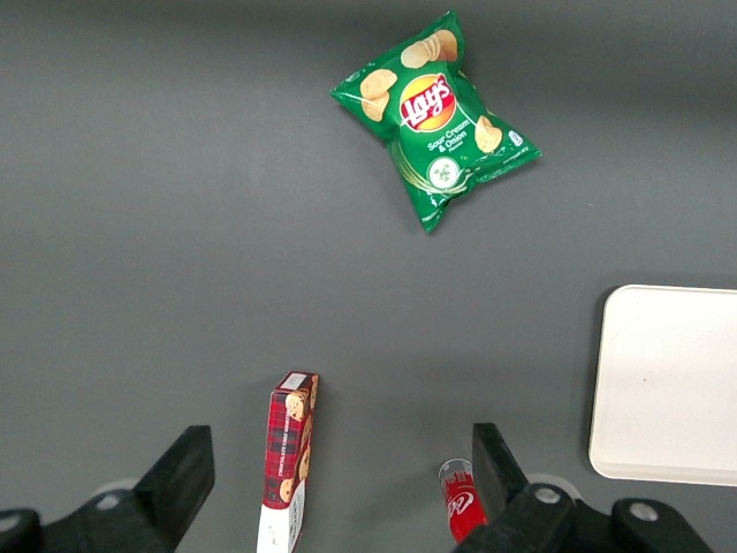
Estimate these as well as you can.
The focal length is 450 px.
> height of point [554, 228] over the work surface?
0.0 cm
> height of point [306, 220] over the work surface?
0.0 cm
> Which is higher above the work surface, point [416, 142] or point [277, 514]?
point [277, 514]
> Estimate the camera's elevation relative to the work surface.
59.8 cm
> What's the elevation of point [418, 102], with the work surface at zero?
7.6 cm
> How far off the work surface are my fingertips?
44.0 cm
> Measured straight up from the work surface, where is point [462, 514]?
11.1 cm
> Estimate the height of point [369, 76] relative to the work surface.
5.7 cm
